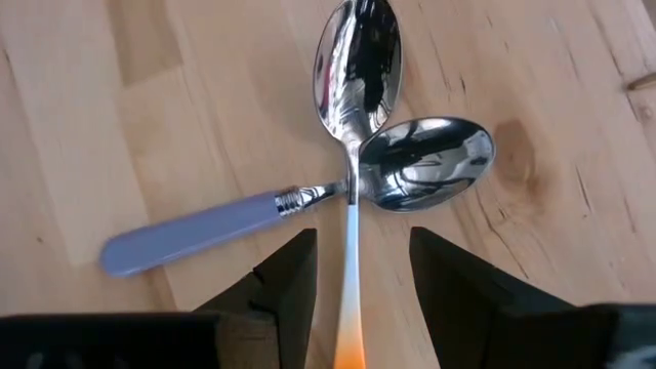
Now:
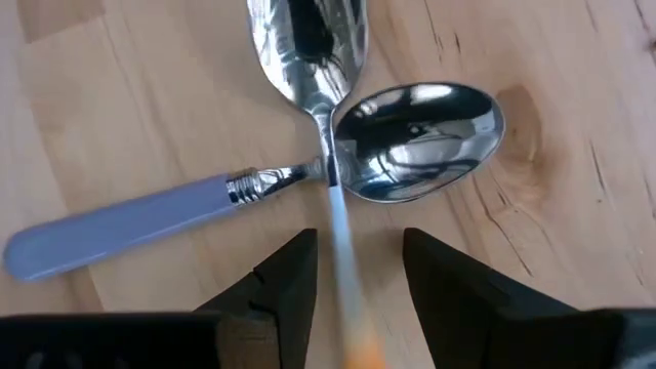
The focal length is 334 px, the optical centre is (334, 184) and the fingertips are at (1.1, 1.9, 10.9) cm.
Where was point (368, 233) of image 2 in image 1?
[389, 239]
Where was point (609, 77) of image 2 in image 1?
[590, 113]
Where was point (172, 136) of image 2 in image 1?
[233, 162]
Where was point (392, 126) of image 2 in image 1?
[404, 151]
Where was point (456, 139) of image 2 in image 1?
[452, 161]
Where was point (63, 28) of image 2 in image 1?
[151, 74]
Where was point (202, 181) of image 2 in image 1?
[254, 197]
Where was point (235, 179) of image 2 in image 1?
[281, 195]
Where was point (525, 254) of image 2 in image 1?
[523, 261]
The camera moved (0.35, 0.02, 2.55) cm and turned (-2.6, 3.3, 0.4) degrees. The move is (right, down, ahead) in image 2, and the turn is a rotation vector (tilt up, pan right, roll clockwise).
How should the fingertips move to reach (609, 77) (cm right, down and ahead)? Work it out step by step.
In image 1: (590, 113)
Lens distortion: small
Without the rotation = (590, 113) rotated by (2.6, -3.3, -0.4) degrees = (563, 99)
Shift in x = 563 - 609 = -46 px
Pixels from centre = 563 - 334 = 229 px
Depth = (focal length · move right - pixels from centre · move ahead) / shift = (334 · 0.35 - 229 · 2.55) / (-46) = (116.9 - 583.95) / (-46) = -467.05 / (-46) = 10.2 cm
Right of the camera = (x - centre x) · depth / focal length = (609 - 334) · 10.2 / 334 = 8.4 cm
Down from the camera = (y - centre y) · depth / focal length = (77 - 184) · 10.2 / 334 = -3.3 cm
Offset = (right, down, depth) - fingertips = (8.4, -3.3, 10.2) - (1.1, 1.9, 10.9) = (7.3, -5.2, -0.7) cm
Between the fingers? no
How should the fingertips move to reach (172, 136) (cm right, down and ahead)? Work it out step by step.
In image 1: (233, 162)
Lens distortion: small
Without the rotation = (233, 162) rotated by (2.6, -3.3, -0.4) degrees = (211, 147)
Shift in x = 211 - 172 = 39 px
Pixels from centre = 211 - 334 = -123 px
Depth = (focal length · move right - pixels from centre · move ahead) / shift = (334 · 0.35 - (-123) · 2.55) / 39 = (116.9 - (-313.65)) / 39 = 430.55 / 39 = 11.0 cm
Right of the camera = (x - centre x) · depth / focal length = (172 - 334) · 11.0 / 334 = -5.3 cm
Down from the camera = (y - centre y) · depth / focal length = (136 - 184) · 11.0 / 334 = -1.6 cm
Offset = (right, down, depth) - fingertips = (-5.3, -1.6, 11.0) - (1.1, 1.9, 10.9) = (-6.4, -3.5, 0.1) cm
Between the fingers? no
